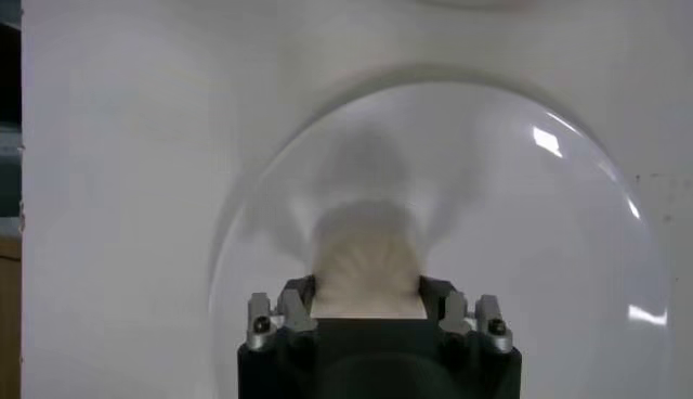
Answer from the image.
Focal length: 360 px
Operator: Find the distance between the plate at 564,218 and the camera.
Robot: About 26 centimeters
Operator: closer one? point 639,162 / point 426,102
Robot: Point 426,102
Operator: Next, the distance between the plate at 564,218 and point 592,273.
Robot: About 5 centimeters
